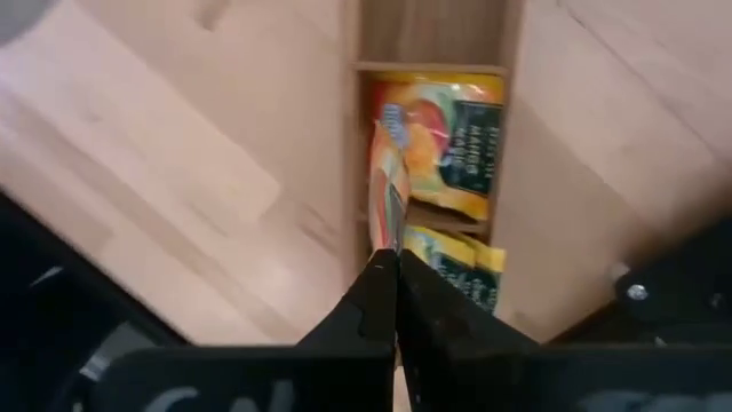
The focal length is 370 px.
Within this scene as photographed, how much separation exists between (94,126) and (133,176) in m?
0.045

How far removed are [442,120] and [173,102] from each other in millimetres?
190

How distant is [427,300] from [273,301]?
0.247 m

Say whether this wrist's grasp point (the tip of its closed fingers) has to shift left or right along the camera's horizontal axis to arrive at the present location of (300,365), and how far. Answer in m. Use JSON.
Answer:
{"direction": "left", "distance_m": 0.017}

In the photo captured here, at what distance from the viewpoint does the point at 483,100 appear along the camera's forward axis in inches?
6.56

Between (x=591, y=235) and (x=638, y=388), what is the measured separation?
8.75 inches

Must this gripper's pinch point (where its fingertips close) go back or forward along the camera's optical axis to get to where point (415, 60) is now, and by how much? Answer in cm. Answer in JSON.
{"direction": "forward", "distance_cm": 10.1}

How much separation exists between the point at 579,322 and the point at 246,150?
25.4 centimetres

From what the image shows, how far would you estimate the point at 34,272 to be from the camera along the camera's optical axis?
344 mm

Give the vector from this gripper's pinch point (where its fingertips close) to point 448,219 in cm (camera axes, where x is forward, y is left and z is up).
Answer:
(8.2, -3.2, 1.2)

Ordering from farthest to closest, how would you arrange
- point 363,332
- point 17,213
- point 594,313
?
point 17,213 → point 594,313 → point 363,332

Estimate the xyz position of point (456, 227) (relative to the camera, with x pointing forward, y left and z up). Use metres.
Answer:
(0.189, -0.046, -0.010)

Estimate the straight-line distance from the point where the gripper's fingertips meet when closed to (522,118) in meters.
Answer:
0.149

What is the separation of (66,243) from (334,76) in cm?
28.7

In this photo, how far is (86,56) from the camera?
10.22 inches

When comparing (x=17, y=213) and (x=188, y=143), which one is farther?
(x=17, y=213)

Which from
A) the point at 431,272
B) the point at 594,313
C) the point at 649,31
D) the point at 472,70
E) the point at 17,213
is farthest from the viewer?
the point at 17,213

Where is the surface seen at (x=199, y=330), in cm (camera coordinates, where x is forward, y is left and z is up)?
(32.8, 14.6, -10.8)

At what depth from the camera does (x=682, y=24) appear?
18.3cm

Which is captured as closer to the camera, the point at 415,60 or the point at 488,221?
the point at 488,221

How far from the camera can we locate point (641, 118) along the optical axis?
0.659 ft

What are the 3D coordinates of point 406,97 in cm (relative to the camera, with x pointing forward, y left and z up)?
(18.1, -2.0, 5.3)

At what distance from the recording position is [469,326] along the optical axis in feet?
0.206

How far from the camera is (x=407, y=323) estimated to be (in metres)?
0.085

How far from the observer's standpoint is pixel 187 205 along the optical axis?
285mm

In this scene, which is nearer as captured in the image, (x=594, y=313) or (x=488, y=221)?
(x=488, y=221)

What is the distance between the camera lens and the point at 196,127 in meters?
0.260
